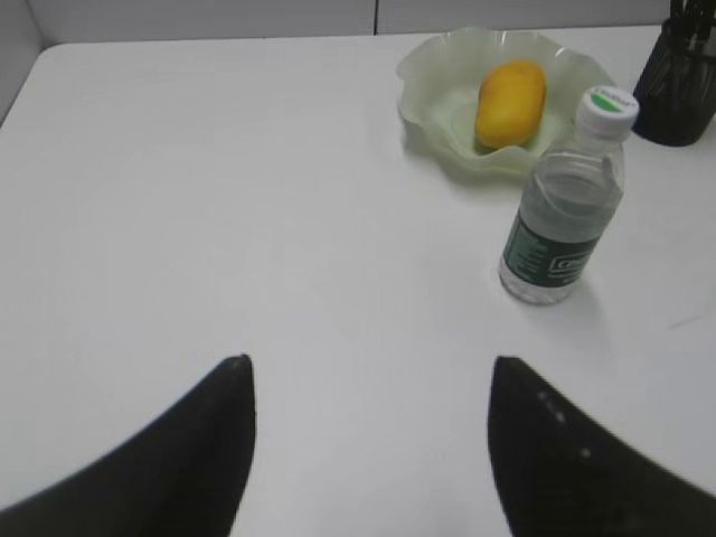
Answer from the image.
**Can you tell me the distance from the gripper's fingers to the bottle?
a: 13.2 cm
b: 26.5 cm**
b

